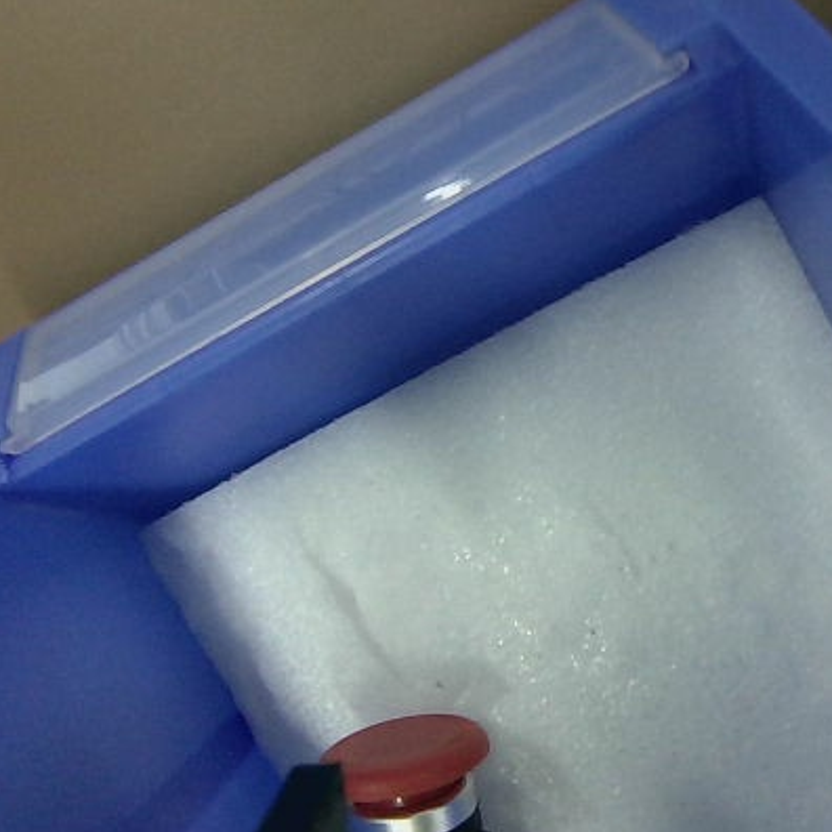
**Question:** What's the straight-line gap from fingertip to the red button (cm)?
**Answer:** The red button is located 6.1 centimeters from the end effector's fingertips.

